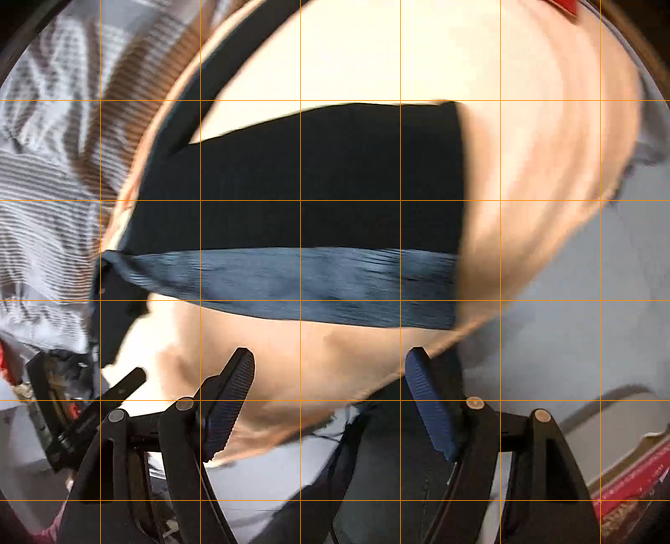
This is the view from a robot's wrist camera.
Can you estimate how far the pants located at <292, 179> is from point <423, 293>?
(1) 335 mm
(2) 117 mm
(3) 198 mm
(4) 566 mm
(2)
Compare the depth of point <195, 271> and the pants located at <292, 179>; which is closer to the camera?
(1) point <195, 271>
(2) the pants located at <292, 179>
(2)
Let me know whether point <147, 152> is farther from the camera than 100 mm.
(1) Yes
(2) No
(1)
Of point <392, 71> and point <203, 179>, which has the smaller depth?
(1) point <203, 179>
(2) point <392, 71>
(2)
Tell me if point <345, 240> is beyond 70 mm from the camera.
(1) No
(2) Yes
(2)
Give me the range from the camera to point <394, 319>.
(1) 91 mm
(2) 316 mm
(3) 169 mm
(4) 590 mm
(3)
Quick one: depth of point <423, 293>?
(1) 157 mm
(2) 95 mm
(1)
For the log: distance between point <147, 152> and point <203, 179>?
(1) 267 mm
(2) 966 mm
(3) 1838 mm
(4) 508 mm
(1)
